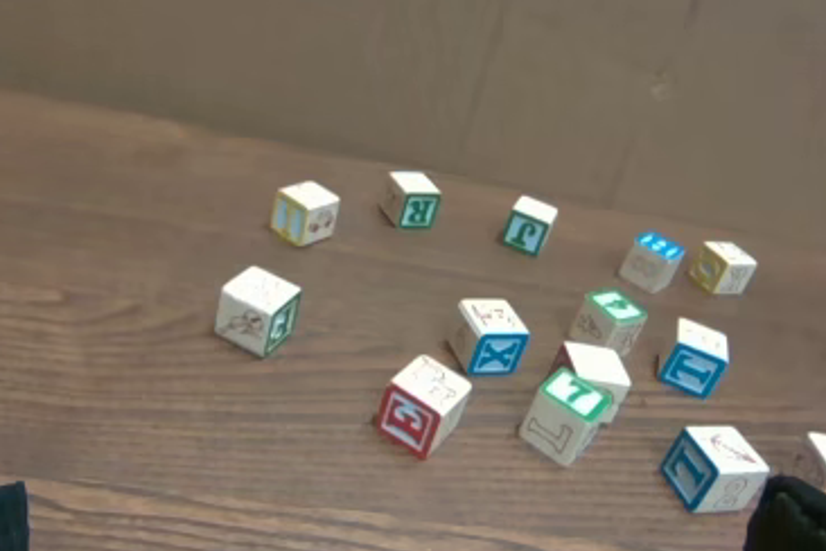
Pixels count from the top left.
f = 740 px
Estimate the pale wooden cube at x=305, y=206's real width, not how big it looks in the image. No need to be exact. Tell me briefly.
Answer: Somewhere near 4 cm.
Please tell me the depth of the green-lettered cube at x=612, y=319 as seen from the camera. No need to be exact. Tell me briefly.
Answer: Approximately 43 cm.
How far is the block at x=712, y=468 from me, looking through this camera? No need to be exact. Tell me briefly.
Answer: Close to 34 cm.
Camera-to-yellow-faced cube at x=723, y=269 range? No need to be exact. Tell me briefly.
Answer: Approximately 54 cm.
